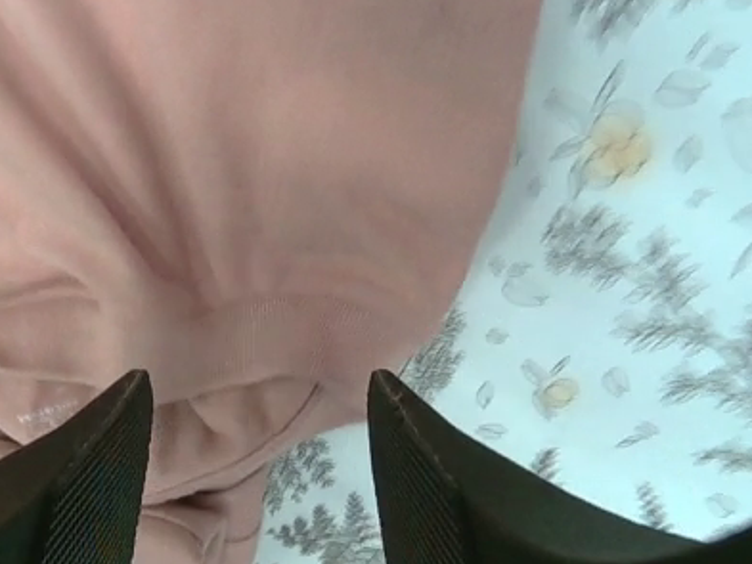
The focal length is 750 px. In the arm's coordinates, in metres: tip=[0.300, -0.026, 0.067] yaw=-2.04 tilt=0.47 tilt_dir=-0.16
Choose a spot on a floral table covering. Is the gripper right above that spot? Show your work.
Floral table covering: at (657, 339)
Where the gripper would land: (291, 279)
Error right in the image: about 0.093 m
Error up in the image: about -0.011 m
Image right, in the arm's axes = (cos(yaw), sin(yaw)) = (cos(-2.04), sin(-2.04)) = (-0.452, -0.892)
Image up, in the arm's axes = (-sin(yaw), cos(yaw)) = (0.892, -0.452)
Move = error right * image right + error up * image up = 0.093 * (-0.452, -0.892) + (-0.011) * (0.892, -0.452) = (-0.052, -0.078) m
New position = tip + move = (0.300, -0.026) + (-0.052, -0.078) = (0.248, -0.104) m
Length of the move = sqrt((-0.052)^2 + (-0.078)^2) = 0.094 m
Lined up (within 0.02 m)? 0.094 >= 0.02, so no
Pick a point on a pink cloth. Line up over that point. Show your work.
Pink cloth: at (215, 60)
Where the gripper would land: (291, 279)
Error right in the image: about -0.019 m
Error up in the image: about 0.054 m
Image right, in the arm's axes = (cos(yaw), sin(yaw)) = (cos(-2.04), sin(-2.04)) = (-0.452, -0.892)
Image up, in the arm's axes = (-sin(yaw), cos(yaw)) = (0.892, -0.452)
Move = error right * image right + error up * image up = -0.019 * (-0.452, -0.892) + 0.054 * (0.892, -0.452) = (0.057, -0.007) m
New position = tip + move = (0.300, -0.026) + (0.057, -0.007) = (0.357, -0.033) m
Length of the move = sqrt(0.057^2 + (-0.007)^2) = 0.057 m
Lined up already (within 0.02 m)? 0.057 >= 0.02, so no
